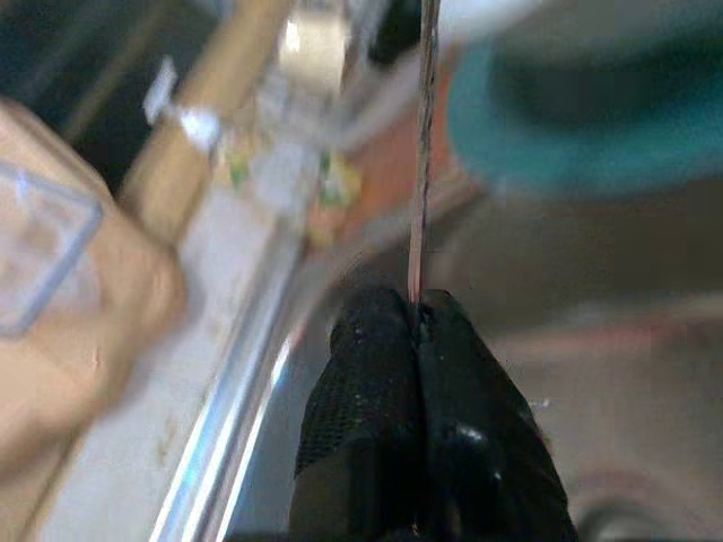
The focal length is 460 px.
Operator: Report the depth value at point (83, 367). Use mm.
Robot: 380
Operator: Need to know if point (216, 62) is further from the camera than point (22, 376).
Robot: yep
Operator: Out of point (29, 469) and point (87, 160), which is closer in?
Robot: point (29, 469)
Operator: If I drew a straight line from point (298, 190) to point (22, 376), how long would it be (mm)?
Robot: 265
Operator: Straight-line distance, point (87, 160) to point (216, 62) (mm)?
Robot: 200
